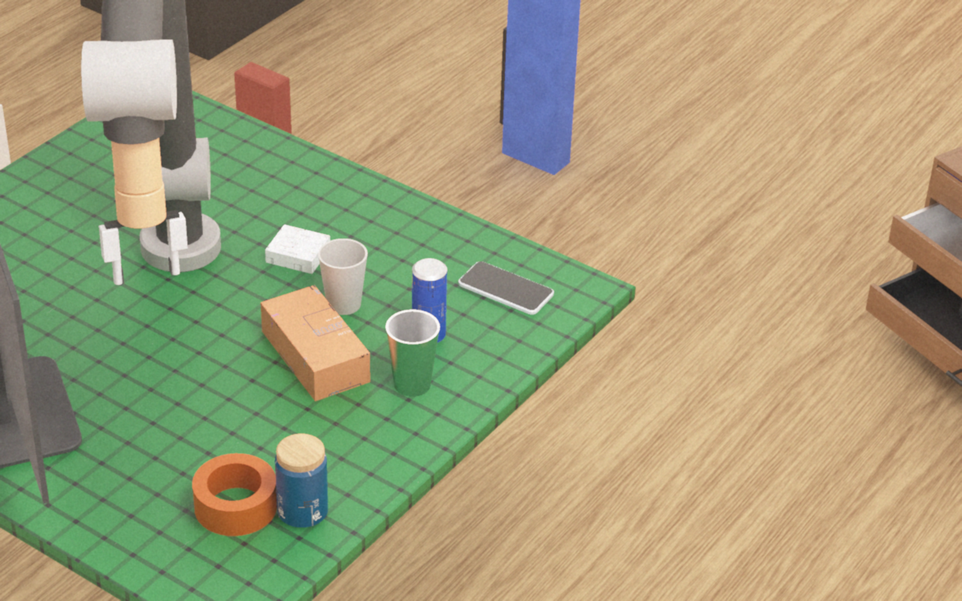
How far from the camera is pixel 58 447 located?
2.904 m

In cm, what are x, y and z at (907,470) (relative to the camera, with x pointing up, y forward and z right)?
(-35.4, 419.1, 88.7)

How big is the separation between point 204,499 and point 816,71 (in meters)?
3.059

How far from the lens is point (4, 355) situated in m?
2.808

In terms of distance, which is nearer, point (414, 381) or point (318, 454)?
point (318, 454)

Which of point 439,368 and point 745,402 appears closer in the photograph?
point 439,368

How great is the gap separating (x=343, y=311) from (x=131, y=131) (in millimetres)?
743

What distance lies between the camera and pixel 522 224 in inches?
190.24

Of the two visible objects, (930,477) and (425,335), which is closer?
(425,335)

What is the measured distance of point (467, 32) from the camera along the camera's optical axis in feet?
18.100

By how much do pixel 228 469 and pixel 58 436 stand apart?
27.2 centimetres

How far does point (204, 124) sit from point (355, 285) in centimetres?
60.9

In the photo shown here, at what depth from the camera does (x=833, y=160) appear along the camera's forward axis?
507.9 cm

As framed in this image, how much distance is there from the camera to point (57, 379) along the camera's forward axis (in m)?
3.021

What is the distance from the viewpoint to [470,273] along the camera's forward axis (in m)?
3.252

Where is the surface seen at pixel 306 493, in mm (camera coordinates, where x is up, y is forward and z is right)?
(-264, 2757, -239)

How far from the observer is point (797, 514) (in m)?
4.082

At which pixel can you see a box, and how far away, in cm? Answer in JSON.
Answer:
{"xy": [296, 249], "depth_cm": 326.1}
